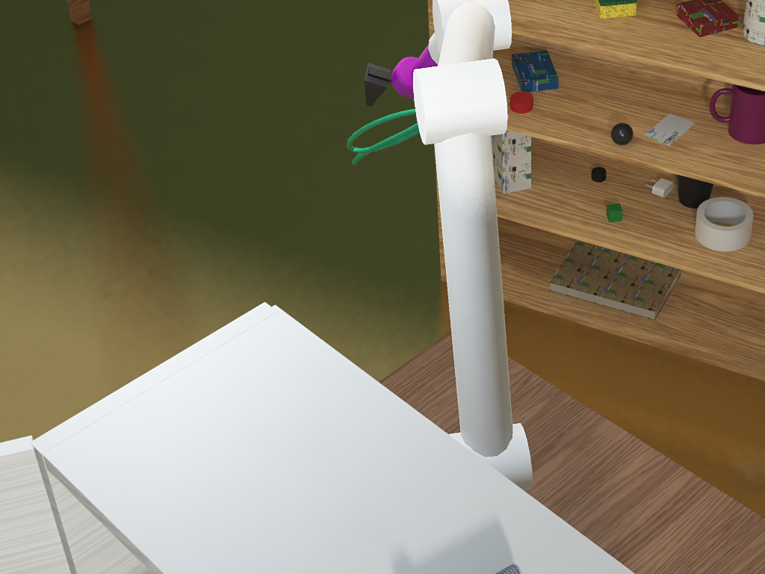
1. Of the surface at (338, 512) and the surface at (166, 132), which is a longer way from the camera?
The surface at (166, 132)
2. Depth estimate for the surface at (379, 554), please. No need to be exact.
About 0.9 m
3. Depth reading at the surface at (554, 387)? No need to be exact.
About 1.9 m
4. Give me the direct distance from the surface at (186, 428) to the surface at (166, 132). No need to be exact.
About 2.7 m
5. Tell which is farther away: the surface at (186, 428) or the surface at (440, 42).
The surface at (440, 42)
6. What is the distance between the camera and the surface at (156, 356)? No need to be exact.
About 3.0 m
